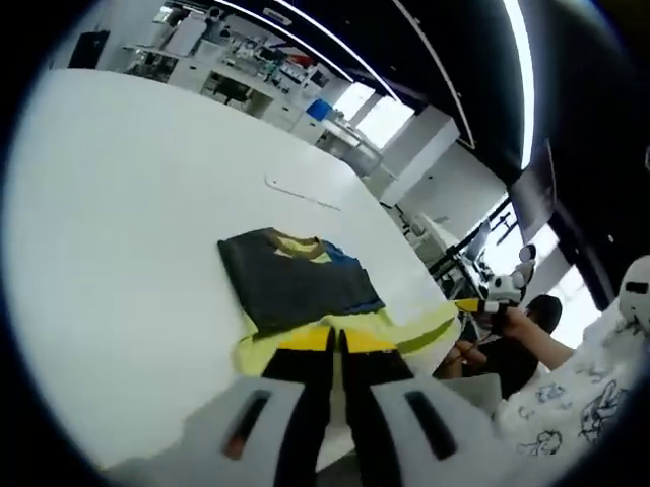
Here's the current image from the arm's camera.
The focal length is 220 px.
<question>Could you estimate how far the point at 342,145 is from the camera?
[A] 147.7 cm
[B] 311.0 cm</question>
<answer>[B] 311.0 cm</answer>
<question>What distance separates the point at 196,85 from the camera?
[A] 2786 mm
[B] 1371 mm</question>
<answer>[B] 1371 mm</answer>
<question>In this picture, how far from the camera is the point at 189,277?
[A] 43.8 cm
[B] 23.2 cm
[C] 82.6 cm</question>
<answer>[B] 23.2 cm</answer>
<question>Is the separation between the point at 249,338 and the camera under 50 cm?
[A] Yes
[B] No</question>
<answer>[A] Yes</answer>
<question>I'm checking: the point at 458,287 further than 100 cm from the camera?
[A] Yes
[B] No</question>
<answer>[A] Yes</answer>
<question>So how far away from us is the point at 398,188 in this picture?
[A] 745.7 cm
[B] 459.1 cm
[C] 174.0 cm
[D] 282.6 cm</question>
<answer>[B] 459.1 cm</answer>
